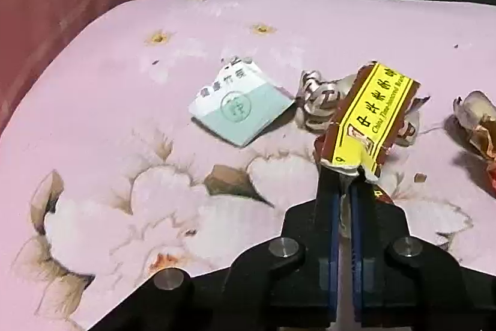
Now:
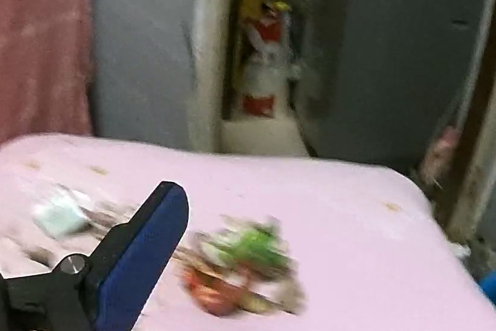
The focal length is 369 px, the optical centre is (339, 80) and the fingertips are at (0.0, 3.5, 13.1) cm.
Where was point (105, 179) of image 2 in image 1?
[276, 40]
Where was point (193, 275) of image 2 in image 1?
out of view
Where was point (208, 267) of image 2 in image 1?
out of view
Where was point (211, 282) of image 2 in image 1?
out of view
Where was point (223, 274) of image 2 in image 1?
out of view
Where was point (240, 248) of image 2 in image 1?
out of view
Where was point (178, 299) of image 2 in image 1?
[469, 196]
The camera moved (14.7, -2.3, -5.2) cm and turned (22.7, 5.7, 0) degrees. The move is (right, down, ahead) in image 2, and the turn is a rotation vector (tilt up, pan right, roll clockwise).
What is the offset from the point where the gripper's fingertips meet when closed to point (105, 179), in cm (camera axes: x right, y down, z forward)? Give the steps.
Match in image 1: (276, 40)
Lens distortion: too large to triangulate
Depth by eye ≈ 27.3 cm
Right of the camera ≈ -21.0 cm
Down from the camera ≈ 8.9 cm
From the fingertips = (right, down, depth) - fingertips = (-21.0, 8.9, 27.3) - (0.0, 3.5, 13.1) = (-21.0, 5.4, 14.2) cm
Is that point where the fingertips would close? no
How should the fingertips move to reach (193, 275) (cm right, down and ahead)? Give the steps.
Match in image 1: out of view, so can't triangulate
Depth by eye ≈ 18.6 cm
Right of the camera ≈ -8.8 cm
Down from the camera ≈ 11.7 cm
From the fingertips = (right, down, depth) - fingertips = (-8.8, 11.7, 18.6) - (0.0, 3.5, 13.1) = (-8.8, 8.2, 5.5) cm
Is that point where the fingertips would close? no
